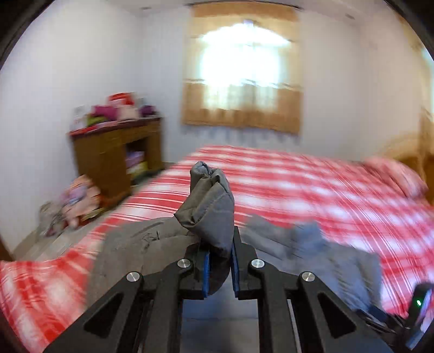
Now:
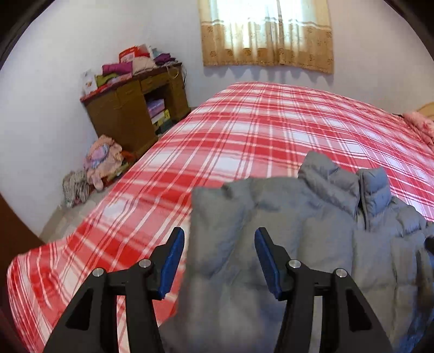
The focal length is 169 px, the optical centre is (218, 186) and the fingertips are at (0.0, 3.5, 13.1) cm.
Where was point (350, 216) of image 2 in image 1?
[280, 260]
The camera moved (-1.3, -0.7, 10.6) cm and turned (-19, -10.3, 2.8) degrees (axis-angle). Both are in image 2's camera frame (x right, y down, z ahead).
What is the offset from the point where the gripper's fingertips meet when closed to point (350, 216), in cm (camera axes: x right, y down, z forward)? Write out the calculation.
In image 1: (280, 260)
Lens distortion: too large to triangulate
Depth ≈ 18.0 cm
Right of the camera ≈ 18.4 cm
Down from the camera ≈ 4.1 cm
From the fingertips = (right, down, depth) - fingertips = (18.4, 4.1, 18.0) - (0.0, 3.5, 13.1) = (18.4, 0.6, 4.9) cm
Would closing now pinch that exact spot? no
